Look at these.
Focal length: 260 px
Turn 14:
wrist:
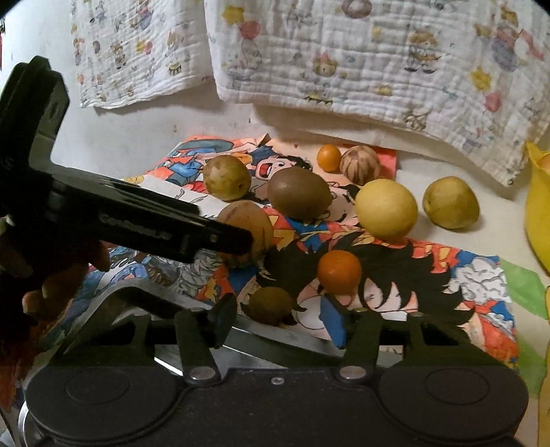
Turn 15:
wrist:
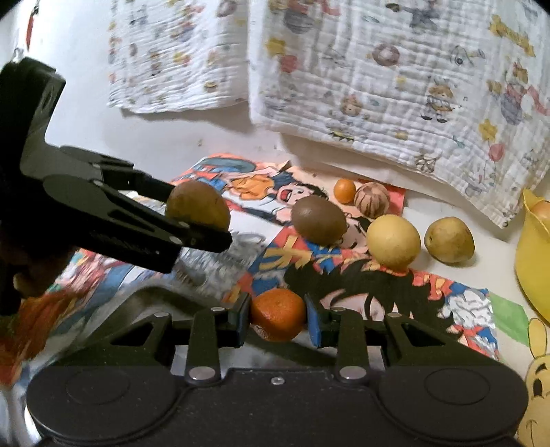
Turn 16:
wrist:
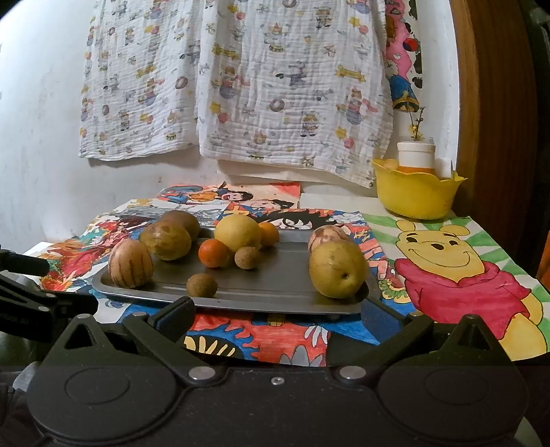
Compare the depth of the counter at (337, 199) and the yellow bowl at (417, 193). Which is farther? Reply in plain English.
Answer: The farther one is the counter.
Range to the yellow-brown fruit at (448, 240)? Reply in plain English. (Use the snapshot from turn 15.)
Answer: That's 9.6 in.
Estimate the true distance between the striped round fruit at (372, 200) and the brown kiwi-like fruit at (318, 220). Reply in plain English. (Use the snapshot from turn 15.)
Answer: About 3.9 in apart.
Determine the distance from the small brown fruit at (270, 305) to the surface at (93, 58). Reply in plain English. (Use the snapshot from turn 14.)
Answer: About 26.8 in, straight-line.
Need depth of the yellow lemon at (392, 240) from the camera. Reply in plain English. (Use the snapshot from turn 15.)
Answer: Looks like 9.5 in.
